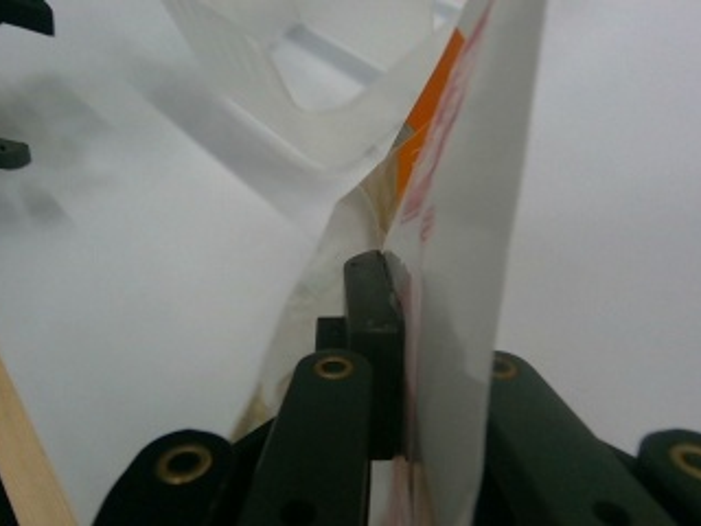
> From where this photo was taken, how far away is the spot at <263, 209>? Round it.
0.27 m.
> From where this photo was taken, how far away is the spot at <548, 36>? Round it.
0.30 m.
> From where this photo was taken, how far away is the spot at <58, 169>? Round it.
0.31 m.
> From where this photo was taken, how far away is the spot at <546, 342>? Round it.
0.21 m.
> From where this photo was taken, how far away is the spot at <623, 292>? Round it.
0.22 m.
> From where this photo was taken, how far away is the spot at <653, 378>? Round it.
0.20 m.
